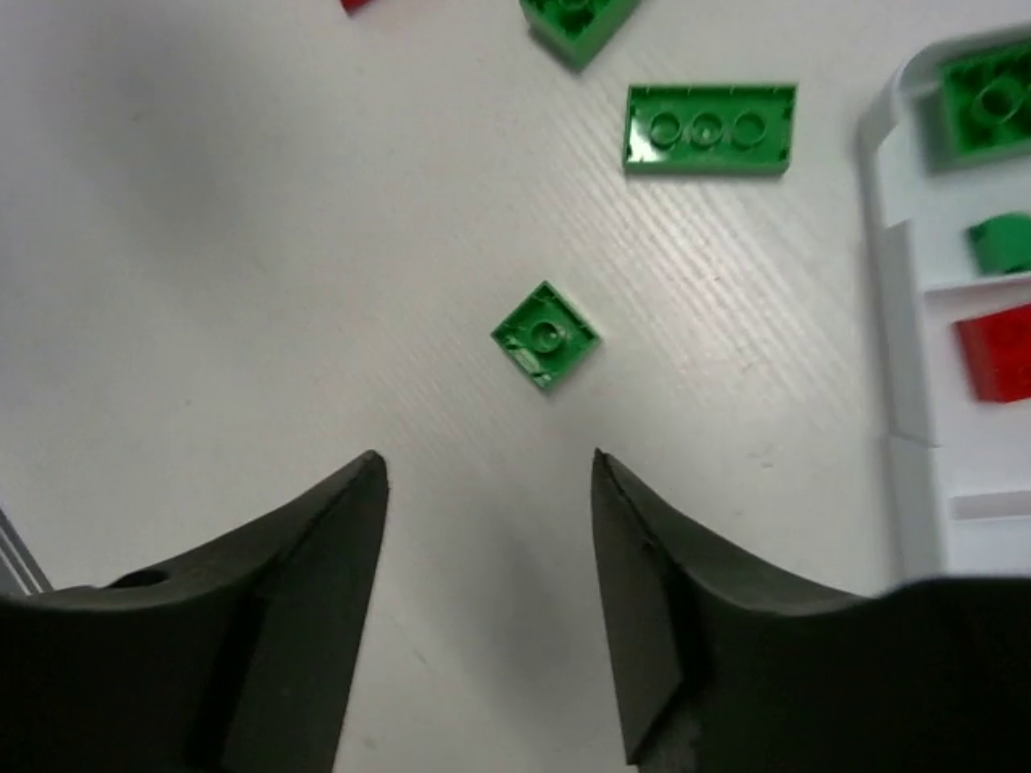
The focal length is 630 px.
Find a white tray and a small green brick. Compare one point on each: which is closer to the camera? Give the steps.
White tray: pixel (957, 450), depth ≈ 24.0 cm
Small green brick: pixel (986, 87), depth ≈ 21.4 cm
Depths: 21.4 < 24.0
Closer to the camera: small green brick
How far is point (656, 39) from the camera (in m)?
0.258
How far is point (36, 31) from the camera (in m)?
0.323
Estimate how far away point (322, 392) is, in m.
0.299
